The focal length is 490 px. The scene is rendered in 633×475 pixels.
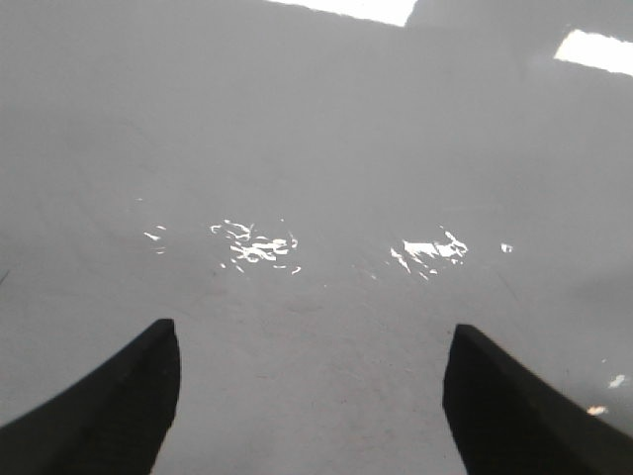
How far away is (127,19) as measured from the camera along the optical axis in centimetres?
21.3

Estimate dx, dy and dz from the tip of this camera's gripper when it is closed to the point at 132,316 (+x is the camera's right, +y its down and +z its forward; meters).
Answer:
(-0.082, 0.011, 0.103)

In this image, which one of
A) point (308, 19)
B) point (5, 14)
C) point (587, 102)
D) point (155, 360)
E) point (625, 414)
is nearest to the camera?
point (155, 360)

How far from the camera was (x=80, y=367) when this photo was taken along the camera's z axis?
0.21 meters

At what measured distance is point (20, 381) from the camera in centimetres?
20.4

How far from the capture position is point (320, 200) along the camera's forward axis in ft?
0.82

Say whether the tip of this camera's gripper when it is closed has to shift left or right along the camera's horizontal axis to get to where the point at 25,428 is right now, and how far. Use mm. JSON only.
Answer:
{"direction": "left", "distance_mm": 40}

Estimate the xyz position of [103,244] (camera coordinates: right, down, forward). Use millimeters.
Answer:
(-93, 12, 214)

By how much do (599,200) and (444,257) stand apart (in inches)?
4.89

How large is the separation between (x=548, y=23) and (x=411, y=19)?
9.6 cm

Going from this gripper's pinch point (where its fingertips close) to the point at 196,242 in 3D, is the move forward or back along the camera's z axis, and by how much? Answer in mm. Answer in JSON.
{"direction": "forward", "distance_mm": 112}

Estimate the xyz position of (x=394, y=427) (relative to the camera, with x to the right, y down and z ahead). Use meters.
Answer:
(0.043, 0.115, 0.271)

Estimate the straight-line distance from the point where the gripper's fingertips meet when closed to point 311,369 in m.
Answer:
0.14

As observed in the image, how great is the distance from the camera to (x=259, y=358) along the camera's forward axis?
24.2 centimetres

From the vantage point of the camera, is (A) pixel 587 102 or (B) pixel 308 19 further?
(A) pixel 587 102

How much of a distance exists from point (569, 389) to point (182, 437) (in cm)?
24.2

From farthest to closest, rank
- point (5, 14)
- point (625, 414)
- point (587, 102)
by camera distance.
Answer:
point (625, 414)
point (587, 102)
point (5, 14)

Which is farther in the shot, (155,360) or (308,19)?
(308,19)

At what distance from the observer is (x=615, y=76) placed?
0.32m

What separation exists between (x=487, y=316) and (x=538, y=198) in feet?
0.26

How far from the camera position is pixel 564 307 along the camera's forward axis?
313 millimetres

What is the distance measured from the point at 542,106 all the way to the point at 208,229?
0.702 ft

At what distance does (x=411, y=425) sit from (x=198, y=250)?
0.509ft

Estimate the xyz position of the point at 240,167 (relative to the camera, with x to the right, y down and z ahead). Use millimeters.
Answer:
(-37, -24, 234)

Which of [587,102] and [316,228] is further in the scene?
[587,102]

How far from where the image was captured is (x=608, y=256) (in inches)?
12.81

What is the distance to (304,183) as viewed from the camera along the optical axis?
0.808ft
